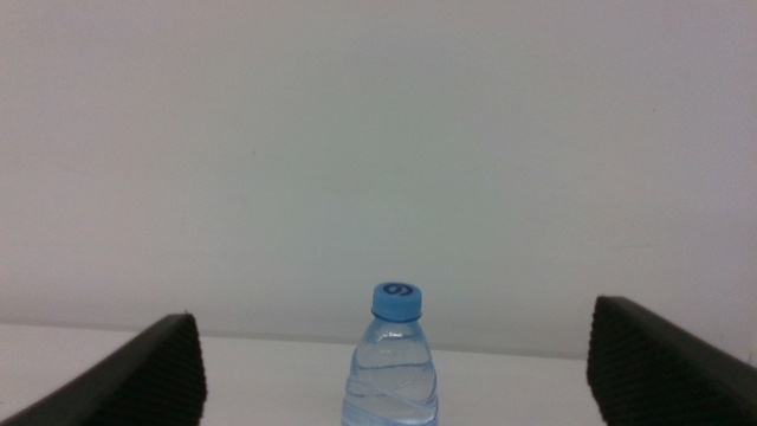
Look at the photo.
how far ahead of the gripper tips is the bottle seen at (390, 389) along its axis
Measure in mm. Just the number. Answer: 181
